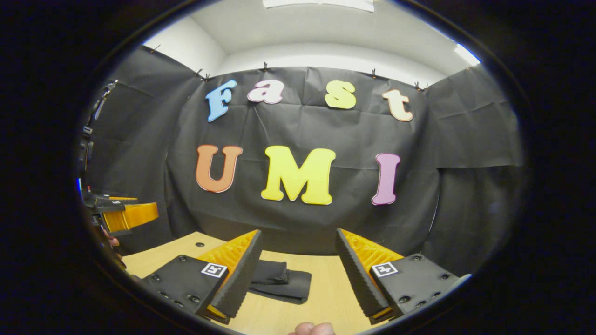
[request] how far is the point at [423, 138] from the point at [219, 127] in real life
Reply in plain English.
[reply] The vector from the point at [219, 127] to the point at [423, 138] has a length of 121.9 cm.
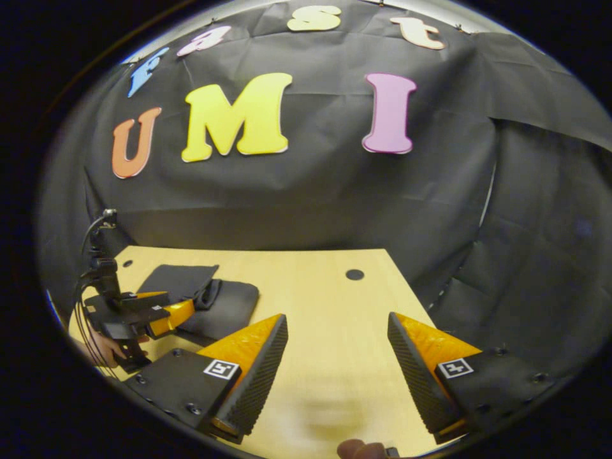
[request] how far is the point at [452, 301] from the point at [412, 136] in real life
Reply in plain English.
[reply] The vector from the point at [412, 136] to the point at [452, 301] has a length of 76.4 cm.
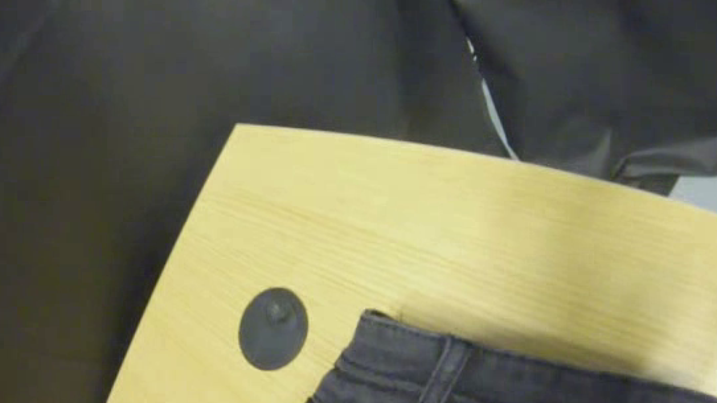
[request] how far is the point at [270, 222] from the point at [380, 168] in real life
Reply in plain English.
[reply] The vector from the point at [380, 168] to the point at [270, 222] has a length of 8.2 cm.
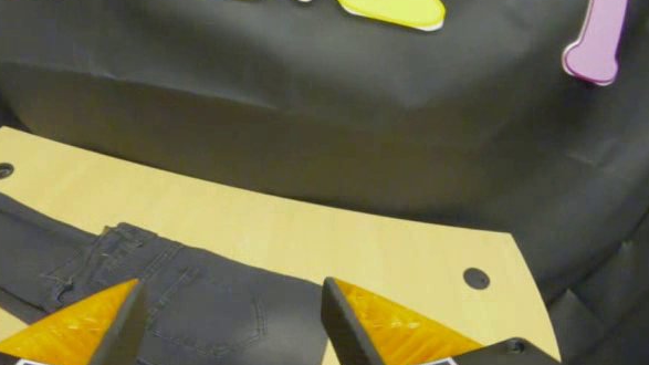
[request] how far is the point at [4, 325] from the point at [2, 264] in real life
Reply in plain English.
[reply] The vector from the point at [2, 264] to the point at [4, 325] has a length of 9.9 cm.
